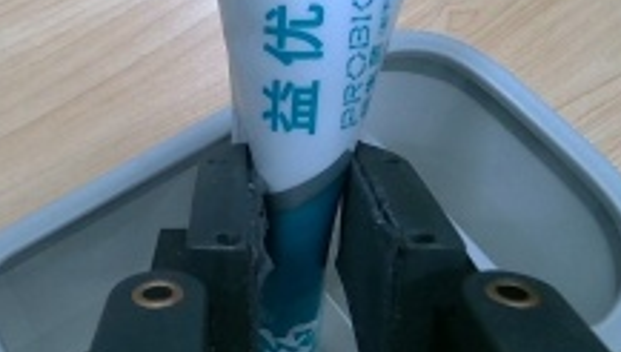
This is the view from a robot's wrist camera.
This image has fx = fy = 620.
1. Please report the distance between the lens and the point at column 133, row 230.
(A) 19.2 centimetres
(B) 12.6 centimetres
B
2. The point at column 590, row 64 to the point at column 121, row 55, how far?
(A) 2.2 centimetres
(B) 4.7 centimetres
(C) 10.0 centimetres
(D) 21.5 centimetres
D
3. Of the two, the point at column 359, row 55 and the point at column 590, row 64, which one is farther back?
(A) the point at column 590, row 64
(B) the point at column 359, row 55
A
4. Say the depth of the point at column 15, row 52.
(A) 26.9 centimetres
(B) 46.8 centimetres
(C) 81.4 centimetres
A
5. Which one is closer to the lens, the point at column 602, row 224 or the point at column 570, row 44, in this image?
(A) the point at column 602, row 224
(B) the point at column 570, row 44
A
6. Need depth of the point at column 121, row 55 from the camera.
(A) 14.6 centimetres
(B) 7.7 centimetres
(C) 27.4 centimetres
C
